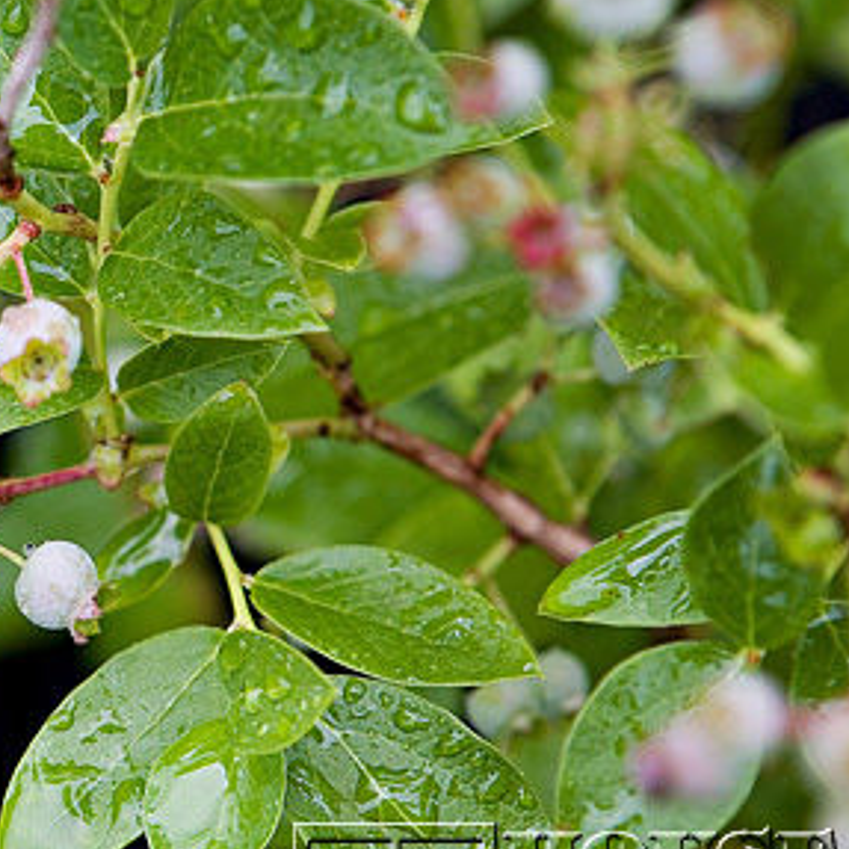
What distance separates the green leaf at (297, 90) from the camera (centimetres)?
approximately 22 cm

